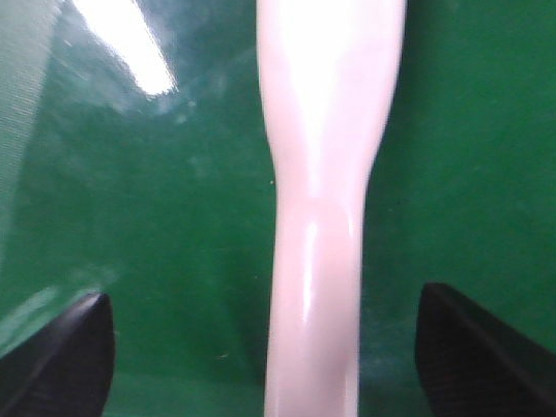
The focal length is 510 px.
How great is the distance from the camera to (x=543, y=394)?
0.077 metres

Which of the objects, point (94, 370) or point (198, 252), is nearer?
point (94, 370)

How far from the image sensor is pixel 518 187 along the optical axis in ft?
0.654

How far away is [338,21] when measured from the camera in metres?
0.140

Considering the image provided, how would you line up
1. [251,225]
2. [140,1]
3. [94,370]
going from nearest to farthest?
[94,370], [140,1], [251,225]

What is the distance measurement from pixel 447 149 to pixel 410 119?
18 millimetres

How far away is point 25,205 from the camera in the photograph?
20.4 centimetres

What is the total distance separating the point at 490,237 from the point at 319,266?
0.094 metres

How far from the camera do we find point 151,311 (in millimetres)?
214

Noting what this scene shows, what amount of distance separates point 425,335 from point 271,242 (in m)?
0.098

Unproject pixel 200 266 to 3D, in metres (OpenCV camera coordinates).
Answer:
(-0.032, 0.024, 0.211)

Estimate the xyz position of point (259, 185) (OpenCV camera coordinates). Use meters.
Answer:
(-0.007, -0.009, 0.205)

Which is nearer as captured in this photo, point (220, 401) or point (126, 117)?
point (126, 117)

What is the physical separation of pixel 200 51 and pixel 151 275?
9.3 centimetres

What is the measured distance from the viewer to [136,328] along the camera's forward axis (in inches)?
8.47

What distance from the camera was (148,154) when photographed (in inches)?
7.91

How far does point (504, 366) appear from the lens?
3.39 inches

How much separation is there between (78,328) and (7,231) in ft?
0.422

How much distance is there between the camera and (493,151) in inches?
7.75

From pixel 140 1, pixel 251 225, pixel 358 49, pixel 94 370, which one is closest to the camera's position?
pixel 94 370

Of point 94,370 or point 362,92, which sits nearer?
point 94,370

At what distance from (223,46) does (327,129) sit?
6.7 cm

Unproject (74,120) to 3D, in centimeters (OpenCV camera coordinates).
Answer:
(-7.9, -3.4, 19.5)
